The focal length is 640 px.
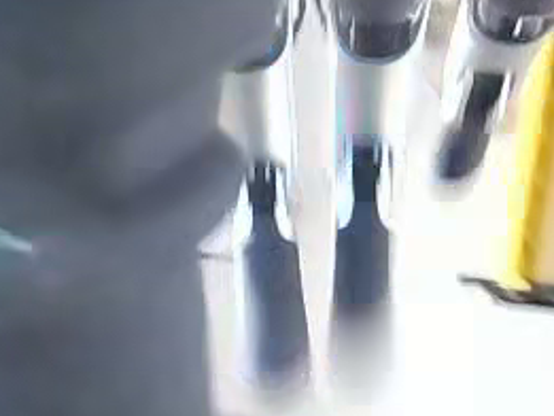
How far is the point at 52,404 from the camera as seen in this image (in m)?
0.112

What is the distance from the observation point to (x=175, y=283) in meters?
0.107

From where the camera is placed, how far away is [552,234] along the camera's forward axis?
41.25 inches

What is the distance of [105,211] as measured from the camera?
0.240 feet

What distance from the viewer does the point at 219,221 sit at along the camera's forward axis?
0.324 ft

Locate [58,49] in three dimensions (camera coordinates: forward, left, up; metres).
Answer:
(0.053, 0.017, 0.012)

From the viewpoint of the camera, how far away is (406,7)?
10.3cm

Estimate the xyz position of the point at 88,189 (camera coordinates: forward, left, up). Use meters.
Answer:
(0.068, 0.019, 0.002)

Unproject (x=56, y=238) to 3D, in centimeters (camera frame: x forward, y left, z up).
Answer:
(7.4, 2.5, -0.4)

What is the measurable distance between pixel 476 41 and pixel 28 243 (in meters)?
0.095

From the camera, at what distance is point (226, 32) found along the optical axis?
0.063 meters

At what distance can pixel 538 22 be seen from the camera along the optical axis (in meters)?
0.116

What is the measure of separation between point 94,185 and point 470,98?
0.327 feet

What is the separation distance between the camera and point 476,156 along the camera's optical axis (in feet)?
0.535
